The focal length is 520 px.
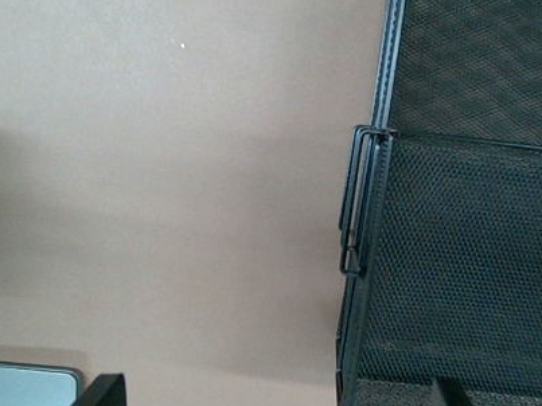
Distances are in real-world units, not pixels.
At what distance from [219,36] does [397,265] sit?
242 mm

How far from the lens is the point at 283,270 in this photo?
45.8 centimetres

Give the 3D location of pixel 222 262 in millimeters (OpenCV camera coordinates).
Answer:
(-41, 52, 461)

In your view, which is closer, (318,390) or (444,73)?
(444,73)

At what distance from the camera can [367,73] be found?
0.424 m

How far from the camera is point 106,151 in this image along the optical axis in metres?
0.452

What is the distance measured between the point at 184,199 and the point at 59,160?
0.110 meters

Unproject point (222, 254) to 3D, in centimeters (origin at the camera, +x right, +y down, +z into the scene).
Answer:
(-4.1, 4.5, 45.9)

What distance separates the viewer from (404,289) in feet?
1.452

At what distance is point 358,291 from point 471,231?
0.164 metres

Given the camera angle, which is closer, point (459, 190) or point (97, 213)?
point (459, 190)

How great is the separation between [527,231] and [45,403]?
17.95 inches

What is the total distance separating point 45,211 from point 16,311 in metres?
0.096

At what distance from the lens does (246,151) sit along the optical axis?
443mm

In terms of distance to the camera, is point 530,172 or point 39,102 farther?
point 39,102

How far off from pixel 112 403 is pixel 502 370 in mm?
403

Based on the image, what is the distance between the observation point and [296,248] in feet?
1.490

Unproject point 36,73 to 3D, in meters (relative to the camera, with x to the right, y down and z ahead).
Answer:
(-0.193, -0.108, 0.447)

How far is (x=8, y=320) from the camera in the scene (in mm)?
485

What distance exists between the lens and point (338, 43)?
0.423 metres

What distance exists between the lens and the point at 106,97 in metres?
0.445
